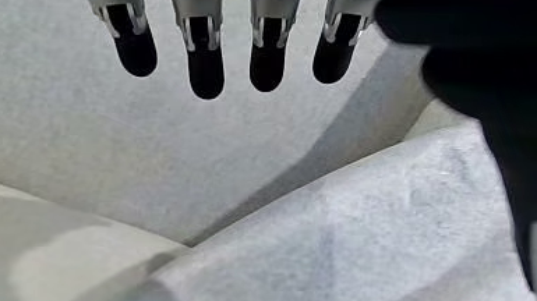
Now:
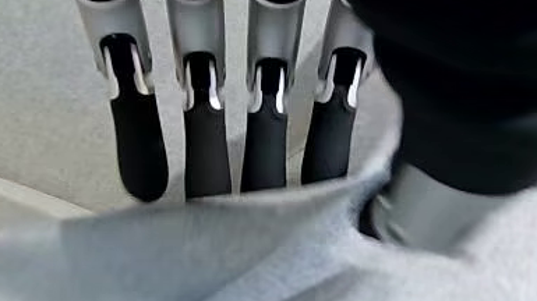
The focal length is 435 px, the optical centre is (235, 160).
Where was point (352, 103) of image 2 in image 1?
moved
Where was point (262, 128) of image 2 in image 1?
moved
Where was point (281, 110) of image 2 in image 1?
moved
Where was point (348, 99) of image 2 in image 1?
moved
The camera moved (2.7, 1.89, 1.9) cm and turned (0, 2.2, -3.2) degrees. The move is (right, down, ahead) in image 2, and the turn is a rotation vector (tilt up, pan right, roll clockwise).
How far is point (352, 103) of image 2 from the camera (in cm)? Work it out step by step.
In image 1: it moved, so can't triangulate
Depth by eye ≈ 15.6 cm
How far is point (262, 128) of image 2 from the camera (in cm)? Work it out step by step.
In image 1: it moved, so can't triangulate
Depth by eye ≈ 15.1 cm
